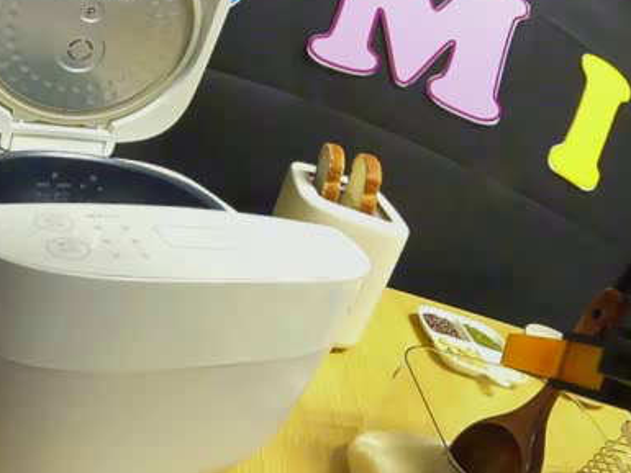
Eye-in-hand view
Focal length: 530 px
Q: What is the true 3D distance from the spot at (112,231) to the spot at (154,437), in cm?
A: Close to 12.4 centimetres.
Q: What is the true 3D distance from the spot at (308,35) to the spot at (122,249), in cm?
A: Close to 65.5 centimetres.
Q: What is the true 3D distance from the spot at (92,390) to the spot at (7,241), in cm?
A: Close to 8.2 centimetres.
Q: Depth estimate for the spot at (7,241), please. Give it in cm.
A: About 17.0 centimetres.
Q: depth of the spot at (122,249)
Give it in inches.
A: Estimated at 7.7 inches.
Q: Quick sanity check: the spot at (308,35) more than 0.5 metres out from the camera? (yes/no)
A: yes
